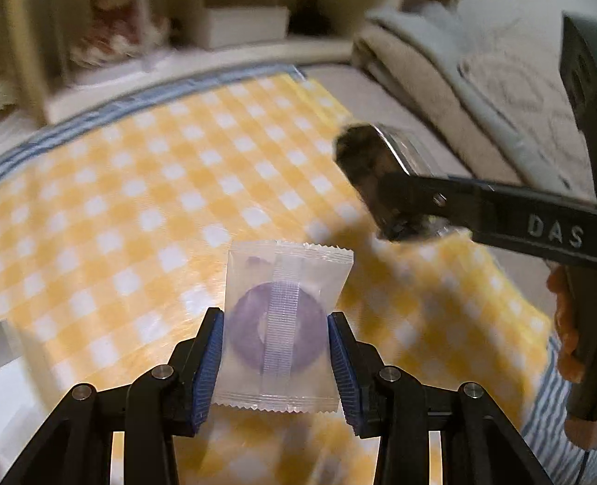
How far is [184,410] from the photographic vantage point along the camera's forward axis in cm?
6.4

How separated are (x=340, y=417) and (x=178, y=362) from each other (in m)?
0.152

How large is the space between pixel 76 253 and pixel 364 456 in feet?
0.986

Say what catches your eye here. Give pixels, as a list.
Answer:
- clear-wrapped purple ring snack (282, 329)

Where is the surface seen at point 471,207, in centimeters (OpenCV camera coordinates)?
(7.0, -1.4, 10.0)

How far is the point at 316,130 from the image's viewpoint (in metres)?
0.342

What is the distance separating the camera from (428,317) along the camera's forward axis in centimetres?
23.9

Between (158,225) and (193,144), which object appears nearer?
(158,225)

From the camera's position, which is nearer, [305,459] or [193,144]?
[305,459]

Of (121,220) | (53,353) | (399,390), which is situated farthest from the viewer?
(121,220)

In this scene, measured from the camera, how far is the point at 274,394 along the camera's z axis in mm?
107

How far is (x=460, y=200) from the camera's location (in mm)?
103

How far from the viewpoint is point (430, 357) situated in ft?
0.718

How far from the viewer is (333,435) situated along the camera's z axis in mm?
175

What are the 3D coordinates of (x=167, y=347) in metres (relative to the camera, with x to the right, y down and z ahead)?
(-0.096, 0.078, 0.187)

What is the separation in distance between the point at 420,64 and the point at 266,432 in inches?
19.64

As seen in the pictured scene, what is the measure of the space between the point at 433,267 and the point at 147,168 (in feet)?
1.032

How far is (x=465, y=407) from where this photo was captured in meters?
0.062
